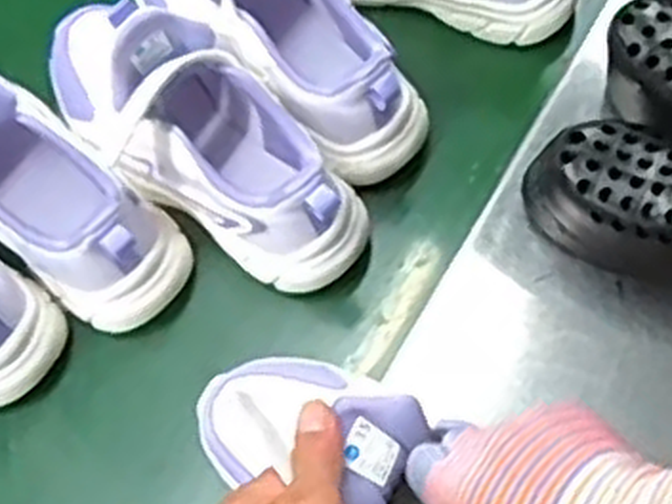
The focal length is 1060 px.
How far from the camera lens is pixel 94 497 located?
67.3 cm

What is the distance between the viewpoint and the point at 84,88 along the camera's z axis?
28.23 inches

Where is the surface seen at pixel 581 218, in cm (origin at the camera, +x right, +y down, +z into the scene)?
(14.2, -1.9, 60.4)

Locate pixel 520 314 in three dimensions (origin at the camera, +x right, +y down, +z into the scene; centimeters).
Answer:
(11.4, 3.9, 65.2)

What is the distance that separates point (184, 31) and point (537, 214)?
242mm

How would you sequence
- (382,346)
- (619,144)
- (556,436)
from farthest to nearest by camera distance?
(382,346), (619,144), (556,436)

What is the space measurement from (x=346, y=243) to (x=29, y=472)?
0.784 ft

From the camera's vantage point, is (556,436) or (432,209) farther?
(432,209)

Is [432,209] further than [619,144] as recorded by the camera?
Yes

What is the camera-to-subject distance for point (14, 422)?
0.68 meters

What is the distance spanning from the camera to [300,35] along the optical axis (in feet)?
2.49

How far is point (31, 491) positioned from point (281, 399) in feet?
0.59

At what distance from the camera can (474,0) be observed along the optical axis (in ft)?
2.38

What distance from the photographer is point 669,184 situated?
577 mm

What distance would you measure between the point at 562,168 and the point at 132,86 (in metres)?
0.26

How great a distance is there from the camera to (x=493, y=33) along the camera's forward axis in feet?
2.45

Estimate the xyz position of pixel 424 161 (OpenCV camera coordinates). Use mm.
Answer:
(63, -65, 751)

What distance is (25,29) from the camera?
0.78 meters

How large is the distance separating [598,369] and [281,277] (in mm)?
206

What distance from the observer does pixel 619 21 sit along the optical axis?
2.032 ft

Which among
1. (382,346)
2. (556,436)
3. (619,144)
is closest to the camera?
(556,436)

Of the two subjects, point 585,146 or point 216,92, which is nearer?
point 585,146

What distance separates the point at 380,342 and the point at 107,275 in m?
0.17
